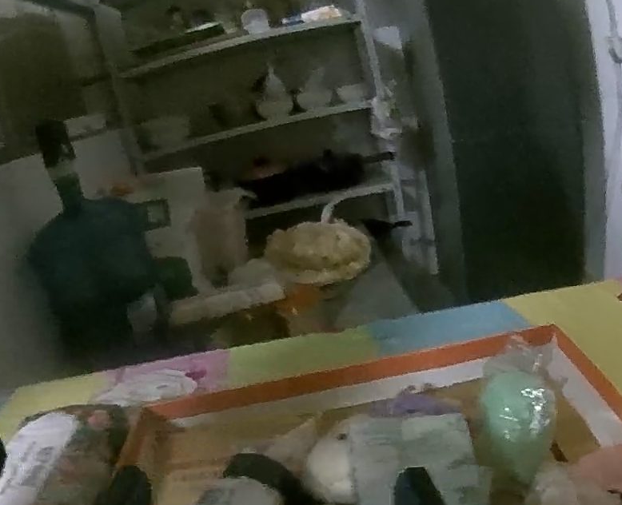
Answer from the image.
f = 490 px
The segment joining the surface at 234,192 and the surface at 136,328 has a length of 65 centimetres.
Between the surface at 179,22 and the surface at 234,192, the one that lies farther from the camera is the surface at 179,22.
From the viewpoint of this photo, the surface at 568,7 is 174 centimetres away.
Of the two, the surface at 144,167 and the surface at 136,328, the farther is the surface at 144,167.
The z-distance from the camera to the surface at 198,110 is 204 centimetres.
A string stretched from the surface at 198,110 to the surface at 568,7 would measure 167 centimetres.
